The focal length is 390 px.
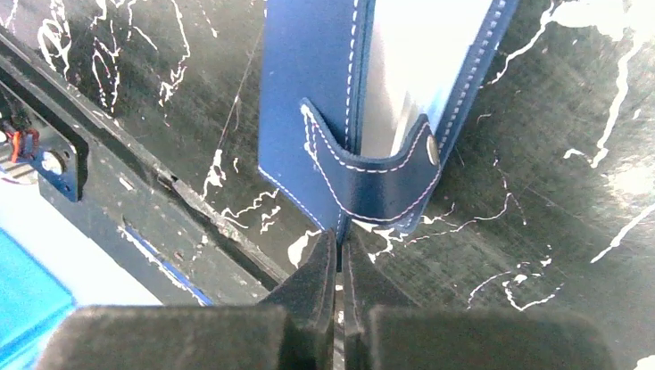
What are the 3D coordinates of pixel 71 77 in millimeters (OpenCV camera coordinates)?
(-163, -69, 252)

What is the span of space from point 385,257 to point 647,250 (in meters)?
0.104

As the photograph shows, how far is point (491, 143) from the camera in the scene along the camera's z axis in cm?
13.8

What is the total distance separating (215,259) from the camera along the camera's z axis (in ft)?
0.905

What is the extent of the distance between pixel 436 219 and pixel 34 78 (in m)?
0.302

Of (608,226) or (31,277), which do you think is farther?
(31,277)

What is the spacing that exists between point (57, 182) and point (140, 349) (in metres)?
0.359

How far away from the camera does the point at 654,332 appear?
138 millimetres

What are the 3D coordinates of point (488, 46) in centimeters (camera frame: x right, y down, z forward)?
(4.8, -4.1, 11.2)

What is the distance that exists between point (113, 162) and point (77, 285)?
232 millimetres

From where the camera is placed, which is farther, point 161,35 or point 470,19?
point 161,35

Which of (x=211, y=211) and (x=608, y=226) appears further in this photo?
(x=211, y=211)

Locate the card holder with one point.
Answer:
(318,103)

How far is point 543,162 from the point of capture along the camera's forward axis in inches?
5.17

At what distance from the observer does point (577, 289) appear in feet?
0.479

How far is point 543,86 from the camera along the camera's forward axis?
121 mm

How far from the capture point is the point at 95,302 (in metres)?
0.432

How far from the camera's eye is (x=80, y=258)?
15.42 inches
